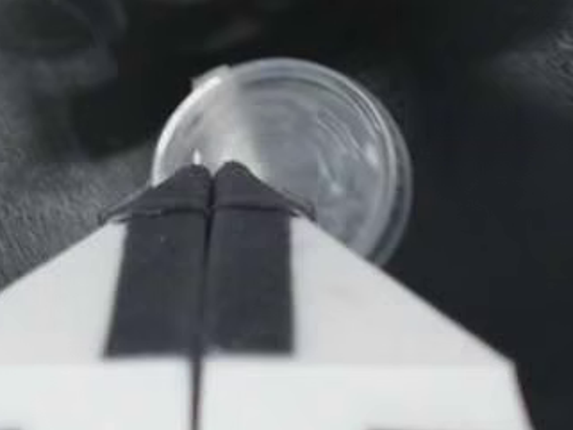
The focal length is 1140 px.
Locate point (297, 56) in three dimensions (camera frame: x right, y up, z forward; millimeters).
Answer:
(2, 34, 243)

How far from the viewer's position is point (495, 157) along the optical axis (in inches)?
8.99

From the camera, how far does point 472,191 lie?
0.23m

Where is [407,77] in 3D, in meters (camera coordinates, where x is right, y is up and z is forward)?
(0.025, 0.028, 0.237)

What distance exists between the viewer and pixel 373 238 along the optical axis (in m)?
0.21

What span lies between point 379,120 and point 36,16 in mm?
94

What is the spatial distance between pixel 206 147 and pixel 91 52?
47 mm

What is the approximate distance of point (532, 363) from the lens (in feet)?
0.71

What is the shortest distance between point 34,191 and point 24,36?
0.04 m

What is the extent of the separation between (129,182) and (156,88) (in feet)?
0.07

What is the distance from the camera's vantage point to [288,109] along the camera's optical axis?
21.8 centimetres

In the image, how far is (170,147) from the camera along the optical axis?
0.736 ft

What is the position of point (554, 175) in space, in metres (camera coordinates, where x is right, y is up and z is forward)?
(0.052, 0.008, 0.225)

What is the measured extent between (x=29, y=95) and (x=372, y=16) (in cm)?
7.8

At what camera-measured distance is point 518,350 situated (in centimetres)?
21.6

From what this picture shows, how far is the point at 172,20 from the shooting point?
0.25 meters

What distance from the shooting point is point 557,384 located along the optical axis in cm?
21.3

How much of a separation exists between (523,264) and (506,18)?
52 mm
